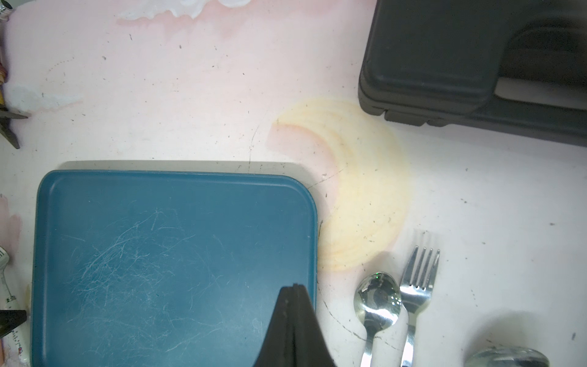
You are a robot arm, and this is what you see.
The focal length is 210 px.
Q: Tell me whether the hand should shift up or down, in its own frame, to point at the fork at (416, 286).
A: down
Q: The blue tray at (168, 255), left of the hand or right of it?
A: left
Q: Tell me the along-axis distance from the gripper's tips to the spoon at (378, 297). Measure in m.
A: 0.043 metres
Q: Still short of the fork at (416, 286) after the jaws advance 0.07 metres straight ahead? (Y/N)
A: N
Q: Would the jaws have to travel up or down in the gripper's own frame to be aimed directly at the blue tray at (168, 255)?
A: down
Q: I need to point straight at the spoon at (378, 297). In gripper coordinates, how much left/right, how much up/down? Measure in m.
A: right by 0.067 metres and down by 0.059 metres
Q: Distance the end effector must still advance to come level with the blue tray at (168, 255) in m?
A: 0.108 metres
